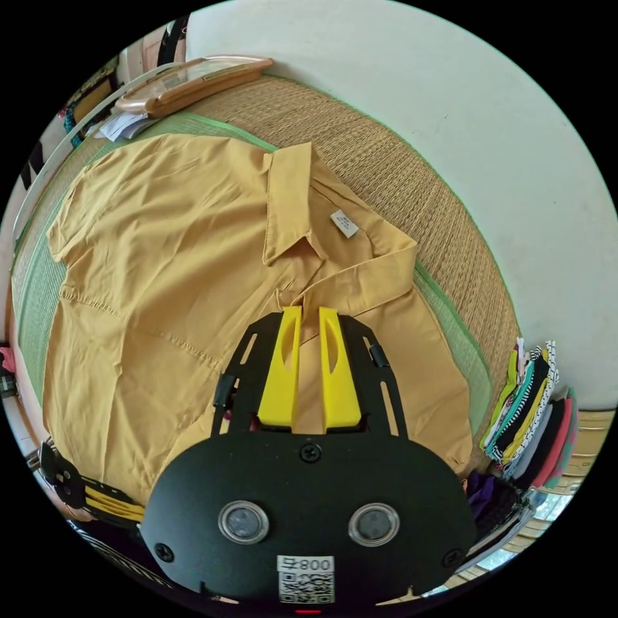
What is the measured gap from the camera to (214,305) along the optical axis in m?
0.178

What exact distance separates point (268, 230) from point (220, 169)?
126mm

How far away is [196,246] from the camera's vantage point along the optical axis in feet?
0.565

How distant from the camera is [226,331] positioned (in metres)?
0.180

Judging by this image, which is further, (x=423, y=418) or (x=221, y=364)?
(x=423, y=418)

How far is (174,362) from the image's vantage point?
6.39 inches

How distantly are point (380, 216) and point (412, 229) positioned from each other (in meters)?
0.065

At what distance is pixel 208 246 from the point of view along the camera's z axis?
17.6 cm

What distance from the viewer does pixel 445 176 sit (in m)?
0.288

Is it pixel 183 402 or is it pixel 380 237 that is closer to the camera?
pixel 183 402

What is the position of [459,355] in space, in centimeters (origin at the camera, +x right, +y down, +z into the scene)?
(29.6, 8.3, 28.2)

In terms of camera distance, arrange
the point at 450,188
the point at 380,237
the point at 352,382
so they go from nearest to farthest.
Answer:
1. the point at 352,382
2. the point at 380,237
3. the point at 450,188

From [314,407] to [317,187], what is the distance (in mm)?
282

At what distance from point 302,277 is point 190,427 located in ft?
0.724

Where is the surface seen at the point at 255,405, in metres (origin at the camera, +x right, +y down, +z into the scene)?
(-0.021, 0.035, 0.062)

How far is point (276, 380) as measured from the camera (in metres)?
0.072

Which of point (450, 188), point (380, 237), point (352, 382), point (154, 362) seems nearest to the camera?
point (352, 382)

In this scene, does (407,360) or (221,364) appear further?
(407,360)

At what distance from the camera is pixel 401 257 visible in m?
0.196

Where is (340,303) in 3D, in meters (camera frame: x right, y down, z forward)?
(0.031, -0.011, 0.194)

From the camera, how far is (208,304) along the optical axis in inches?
6.97

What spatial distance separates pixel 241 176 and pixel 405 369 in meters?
0.351

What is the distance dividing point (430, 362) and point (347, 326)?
0.768 ft
